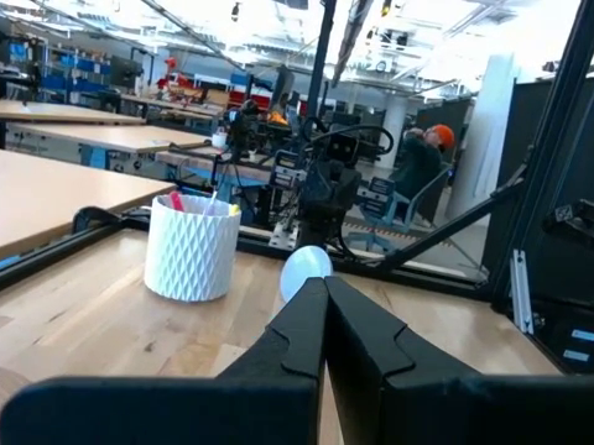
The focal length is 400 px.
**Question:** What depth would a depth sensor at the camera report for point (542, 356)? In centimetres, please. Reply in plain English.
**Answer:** Around 58.2 centimetres.

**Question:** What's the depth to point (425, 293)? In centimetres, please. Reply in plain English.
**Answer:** 73.5 centimetres or so.

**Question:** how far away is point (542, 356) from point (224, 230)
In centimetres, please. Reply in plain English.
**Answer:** Somewhere around 49.1 centimetres.

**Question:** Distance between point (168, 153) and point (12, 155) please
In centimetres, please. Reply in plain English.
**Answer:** About 98.0 centimetres, straight-line.

